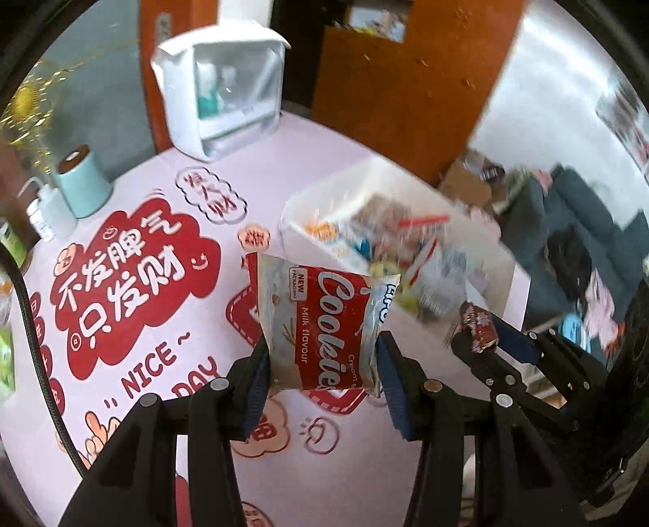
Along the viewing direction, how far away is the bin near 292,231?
Somewhere near 11.6 in.
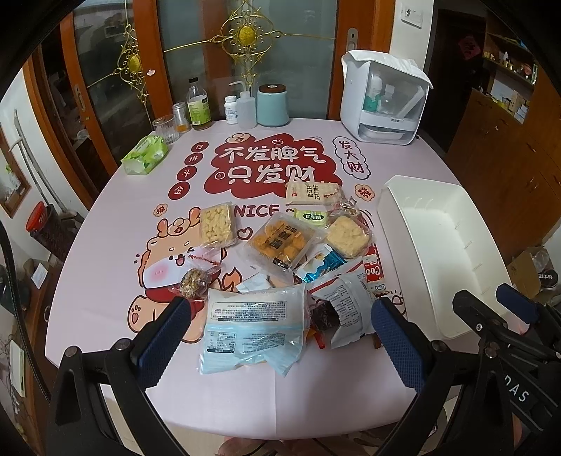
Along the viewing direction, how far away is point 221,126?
Somewhere near 26.2 in.
